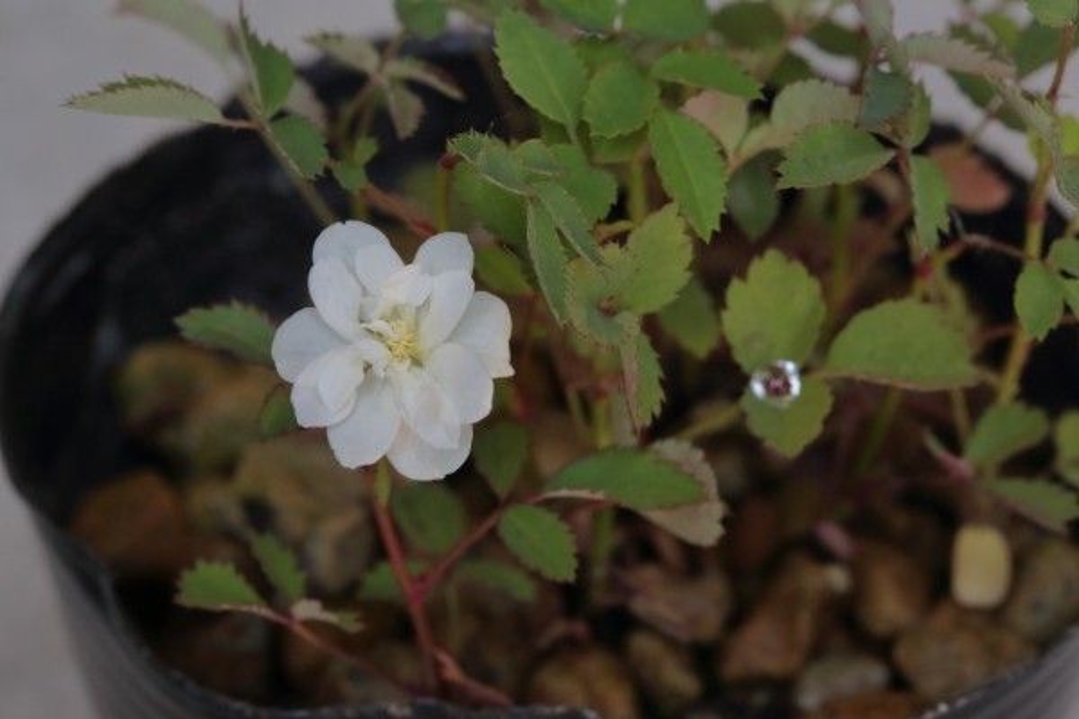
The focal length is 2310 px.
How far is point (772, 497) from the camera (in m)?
0.301
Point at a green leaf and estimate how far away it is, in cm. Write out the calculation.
Location: (150, 101)
Edge pixels: (72, 97), (216, 105)
Size in pixels = sqrt((216 - 72)**2 + (105 - 97)**2) = 144 px
Actual size ~ 1.4 cm
Depth = focal length * actual size / size in pixels = 2310 * 1.4 / 144 = 22.5 cm
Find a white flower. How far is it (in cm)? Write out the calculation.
Location: (394, 351)
Edge pixels: (364, 223), (425, 479)
Size in pixels = sqrt((425 - 364)**2 + (479 - 223)**2) = 263 px
Actual size ~ 2.4 cm
Depth = focal length * actual size / size in pixels = 2310 * 2.4 / 263 = 21.1 cm
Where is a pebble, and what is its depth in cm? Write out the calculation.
Location: (957, 651)
Edge pixels: (896, 662), (1029, 642)
Size in pixels = sqrt((1029 - 896)**2 + (662 - 642)**2) = 134 px
Actual size ~ 1.6 cm
Depth = focal length * actual size / size in pixels = 2310 * 1.6 / 134 = 27.6 cm
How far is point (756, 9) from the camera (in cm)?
26.5
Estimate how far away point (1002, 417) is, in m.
0.264
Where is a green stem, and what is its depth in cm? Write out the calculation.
Location: (1033, 234)
Edge pixels: (1007, 399), (1069, 26)
Size in pixels = sqrt((1069 - 1007)**2 + (399 - 26)**2) = 378 px
Actual size ~ 4.3 cm
Depth = focal length * actual size / size in pixels = 2310 * 4.3 / 378 = 26.3 cm
